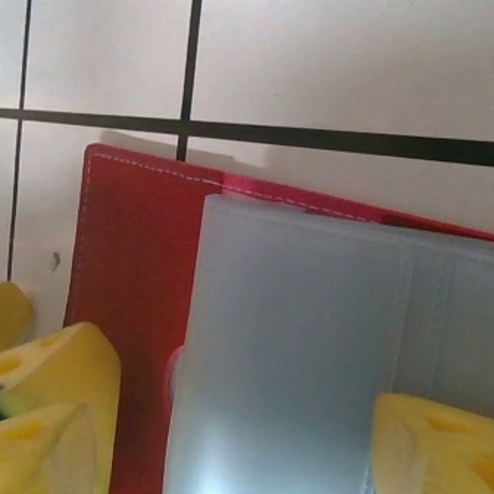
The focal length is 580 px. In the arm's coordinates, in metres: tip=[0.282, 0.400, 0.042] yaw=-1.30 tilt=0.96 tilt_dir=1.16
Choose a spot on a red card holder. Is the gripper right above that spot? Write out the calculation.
Red card holder: at (141, 200)
Going straight down, the gripper lands at: (297, 411)
Offset right in the picture ~ -0.059 m
Offset up in the picture ~ 0.044 m
Picture right, in the arm's axes = (cos(yaw), sin(yaw)) = (cos(-1.30), sin(-1.30)) = (0.267, -0.964)
Picture up, in the arm's axes = (-sin(yaw), cos(yaw)) = (0.964, 0.267)
Move = offset right * picture right + offset up * picture up = -0.059 * (0.267, -0.964) + 0.044 * (0.964, 0.267) = (0.027, 0.069) m
Goal = tip + move = (0.282, 0.400) + (0.027, 0.069) = (0.309, 0.469) m
Distance to move = sqrt(0.027**2 + 0.069**2) = 0.074 m
Lined up (within 0.02 m)? 0.074 >= 0.02, so no
